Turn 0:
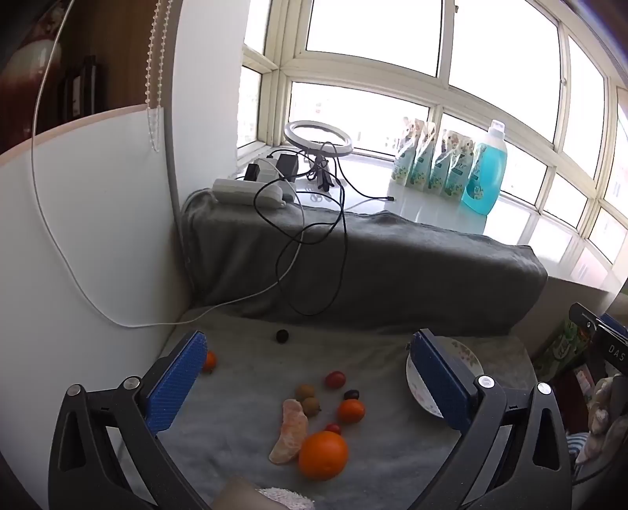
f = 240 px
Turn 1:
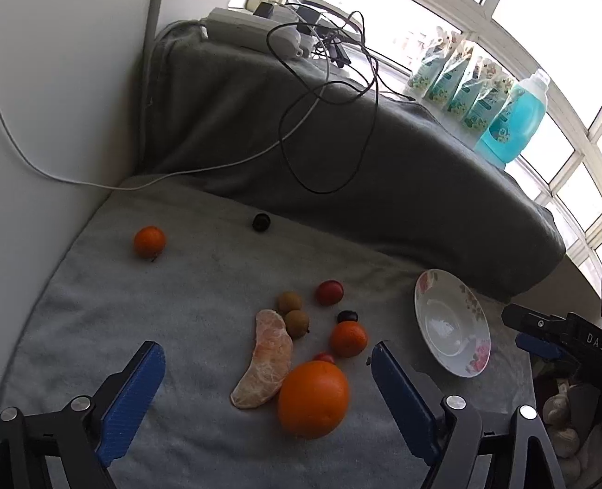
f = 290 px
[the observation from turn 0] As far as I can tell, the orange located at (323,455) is twenty-three centimetres from the camera.
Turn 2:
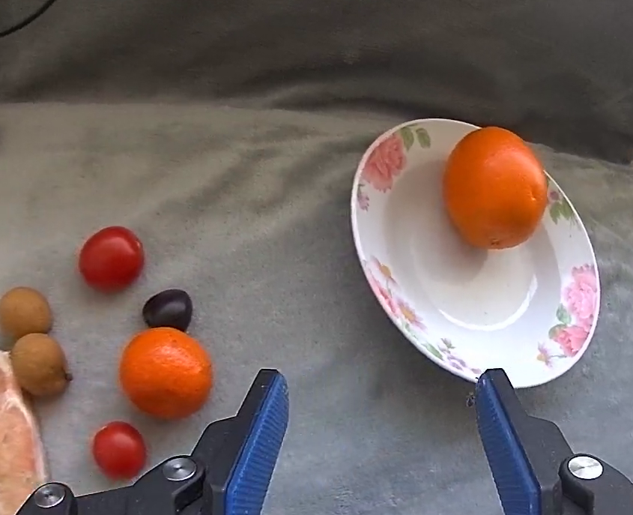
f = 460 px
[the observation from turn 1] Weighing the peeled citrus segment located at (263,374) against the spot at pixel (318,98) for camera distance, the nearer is the peeled citrus segment located at (263,374).
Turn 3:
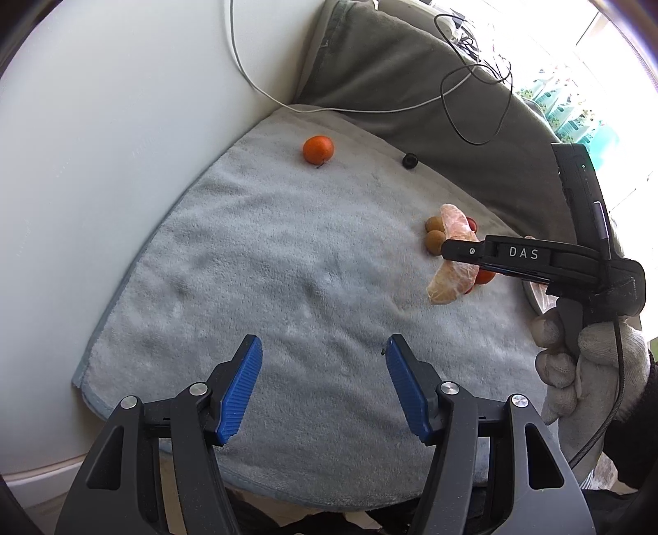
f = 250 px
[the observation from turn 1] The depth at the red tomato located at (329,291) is thirty-four centimetres.
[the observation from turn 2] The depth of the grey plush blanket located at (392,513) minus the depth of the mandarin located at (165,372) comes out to three centimetres.
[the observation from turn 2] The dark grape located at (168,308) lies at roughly twenty-one centimetres from the camera.
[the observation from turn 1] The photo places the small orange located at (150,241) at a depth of twenty-eight centimetres.
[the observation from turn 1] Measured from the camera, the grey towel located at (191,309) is twenty-eight centimetres away.
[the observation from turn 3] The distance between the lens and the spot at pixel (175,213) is twenty-one centimetres.
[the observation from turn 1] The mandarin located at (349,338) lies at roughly thirty centimetres from the camera.
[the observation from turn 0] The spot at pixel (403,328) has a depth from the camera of forty-nine centimetres.
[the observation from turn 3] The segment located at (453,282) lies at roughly nineteen centimetres from the camera.
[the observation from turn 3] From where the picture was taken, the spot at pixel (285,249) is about twenty-three centimetres away.
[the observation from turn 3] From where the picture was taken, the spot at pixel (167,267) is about nineteen centimetres away.
